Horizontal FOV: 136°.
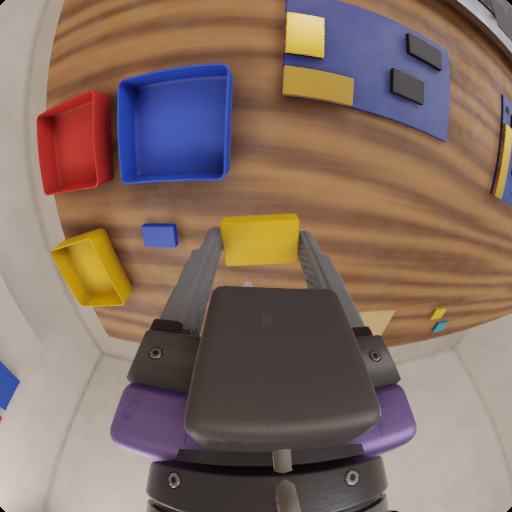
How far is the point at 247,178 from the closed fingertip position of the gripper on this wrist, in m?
0.141

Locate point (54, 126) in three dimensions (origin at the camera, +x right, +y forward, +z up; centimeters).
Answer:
(-34.4, 20.3, 22.1)

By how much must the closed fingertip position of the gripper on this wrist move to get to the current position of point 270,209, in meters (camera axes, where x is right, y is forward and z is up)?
(0.017, 0.130, 0.052)

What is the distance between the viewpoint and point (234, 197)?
0.949 ft

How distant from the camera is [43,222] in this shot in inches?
42.73

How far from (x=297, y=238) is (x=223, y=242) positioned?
0.175 ft

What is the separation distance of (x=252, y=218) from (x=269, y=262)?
36mm

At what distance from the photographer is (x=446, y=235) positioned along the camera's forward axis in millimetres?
311

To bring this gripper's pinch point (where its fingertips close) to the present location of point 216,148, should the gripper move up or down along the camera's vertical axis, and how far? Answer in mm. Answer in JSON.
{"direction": "up", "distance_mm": 125}

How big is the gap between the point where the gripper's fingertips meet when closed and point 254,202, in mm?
139

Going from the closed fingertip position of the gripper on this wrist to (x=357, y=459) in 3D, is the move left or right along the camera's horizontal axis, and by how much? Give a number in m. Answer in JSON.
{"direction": "right", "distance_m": 0.017}

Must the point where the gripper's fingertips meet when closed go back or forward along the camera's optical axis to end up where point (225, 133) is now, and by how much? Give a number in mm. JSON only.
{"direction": "forward", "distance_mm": 39}

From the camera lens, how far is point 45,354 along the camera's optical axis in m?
1.038

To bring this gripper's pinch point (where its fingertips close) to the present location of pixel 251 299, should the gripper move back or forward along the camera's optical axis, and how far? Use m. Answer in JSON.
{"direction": "back", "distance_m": 0.121}

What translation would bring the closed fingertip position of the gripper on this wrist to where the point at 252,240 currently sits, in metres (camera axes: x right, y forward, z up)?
(-0.006, -0.014, -0.003)

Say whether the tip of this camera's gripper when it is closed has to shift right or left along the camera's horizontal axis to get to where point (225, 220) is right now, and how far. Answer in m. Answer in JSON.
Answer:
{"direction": "left", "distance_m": 0.025}

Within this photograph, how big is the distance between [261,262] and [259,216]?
0.114 ft

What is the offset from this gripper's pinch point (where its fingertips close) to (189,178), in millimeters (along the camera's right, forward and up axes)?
(-81, 65, 77)

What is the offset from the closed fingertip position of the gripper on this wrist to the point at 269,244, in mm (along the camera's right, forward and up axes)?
(6, -13, -5)

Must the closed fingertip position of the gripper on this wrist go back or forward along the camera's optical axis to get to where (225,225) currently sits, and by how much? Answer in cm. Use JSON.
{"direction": "back", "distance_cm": 2.0}
